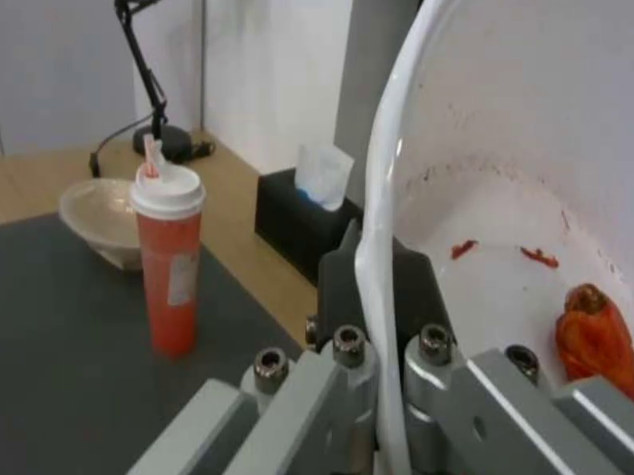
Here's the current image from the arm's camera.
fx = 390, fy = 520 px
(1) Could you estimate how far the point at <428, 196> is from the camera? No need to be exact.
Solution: 19 cm or so.
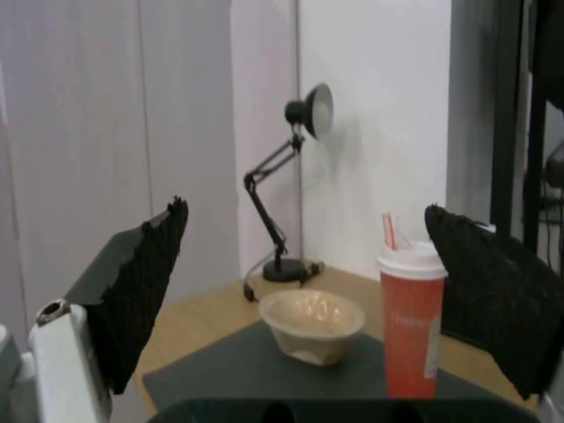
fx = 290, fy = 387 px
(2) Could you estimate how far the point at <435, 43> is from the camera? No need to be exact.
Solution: 73 cm or so.
